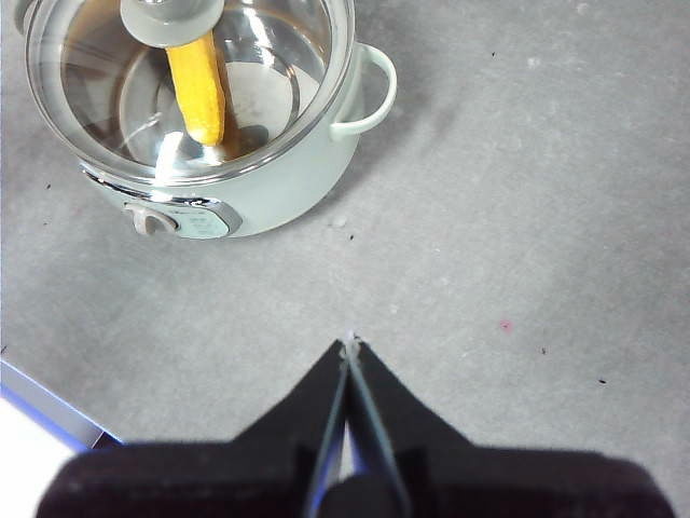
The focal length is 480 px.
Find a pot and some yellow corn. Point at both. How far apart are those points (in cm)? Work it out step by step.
Pot: pixel (248, 189), depth ≈ 34.7 cm
Yellow corn: pixel (199, 93), depth ≈ 35.9 cm
Difference across the image ≈ 8.1 cm
Depth difference = 35.9 − 34.7 = 1.2 cm
Total distance = √(difference across the image² + depth difference²) = √(8.1² + 1.2²) = 8.2 cm
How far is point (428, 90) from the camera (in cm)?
48.8
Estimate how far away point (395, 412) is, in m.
0.090
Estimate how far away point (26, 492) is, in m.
0.409
